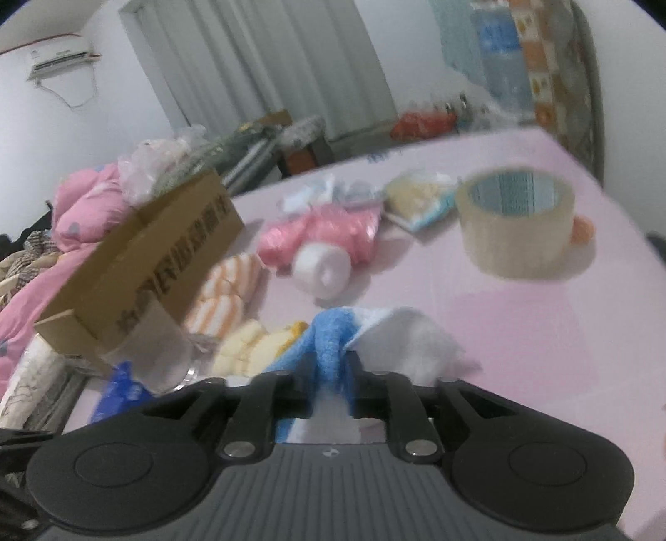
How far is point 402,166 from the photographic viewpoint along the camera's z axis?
1.412 feet

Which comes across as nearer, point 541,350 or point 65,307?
point 541,350

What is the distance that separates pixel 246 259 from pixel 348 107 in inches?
107.50

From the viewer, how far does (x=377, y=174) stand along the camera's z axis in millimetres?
436

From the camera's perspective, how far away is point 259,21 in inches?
78.85

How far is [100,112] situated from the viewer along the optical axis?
206.8cm

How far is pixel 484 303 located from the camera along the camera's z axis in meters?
0.202

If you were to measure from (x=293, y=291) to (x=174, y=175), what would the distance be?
2.221 ft

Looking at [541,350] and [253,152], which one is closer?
[541,350]

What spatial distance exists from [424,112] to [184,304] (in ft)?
7.298

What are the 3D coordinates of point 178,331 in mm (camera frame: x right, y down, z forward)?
(-133, 41, 244)

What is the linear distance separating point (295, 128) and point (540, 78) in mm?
1252

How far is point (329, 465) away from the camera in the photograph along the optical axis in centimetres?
4.9

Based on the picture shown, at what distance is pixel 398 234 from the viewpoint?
0.304m

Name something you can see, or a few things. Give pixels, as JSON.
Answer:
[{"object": "fluffy blue-and-white sock", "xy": [333, 346]}]

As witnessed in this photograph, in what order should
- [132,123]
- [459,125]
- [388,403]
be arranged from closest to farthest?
[388,403], [459,125], [132,123]

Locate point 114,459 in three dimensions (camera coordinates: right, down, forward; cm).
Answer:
(-4.1, 3.3, 4.1)

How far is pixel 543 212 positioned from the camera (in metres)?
0.175
